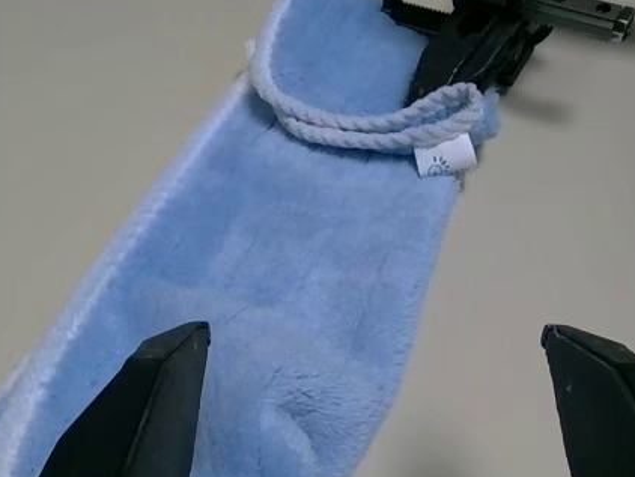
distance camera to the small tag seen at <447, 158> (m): 0.23
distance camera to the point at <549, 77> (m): 0.28
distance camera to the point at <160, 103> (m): 0.28
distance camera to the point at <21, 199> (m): 0.24
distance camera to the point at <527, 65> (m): 0.29
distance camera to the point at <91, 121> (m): 0.27
